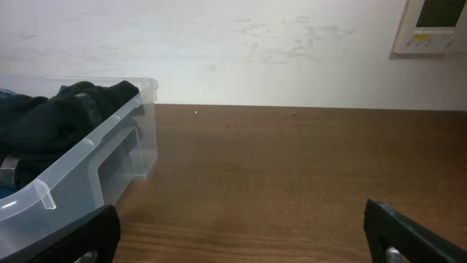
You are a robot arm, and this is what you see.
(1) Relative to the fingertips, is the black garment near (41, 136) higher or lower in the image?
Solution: higher
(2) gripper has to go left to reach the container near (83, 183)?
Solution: yes
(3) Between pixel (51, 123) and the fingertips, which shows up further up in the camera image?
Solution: pixel (51, 123)
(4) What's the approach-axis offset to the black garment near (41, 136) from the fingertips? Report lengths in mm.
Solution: ~127 mm
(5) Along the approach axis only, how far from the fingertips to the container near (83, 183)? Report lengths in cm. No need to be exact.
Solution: ~11 cm
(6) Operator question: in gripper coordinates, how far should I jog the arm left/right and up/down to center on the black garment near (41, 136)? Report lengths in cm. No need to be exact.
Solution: left: 18 cm, down: 3 cm
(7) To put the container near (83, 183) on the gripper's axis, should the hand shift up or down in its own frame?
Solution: down
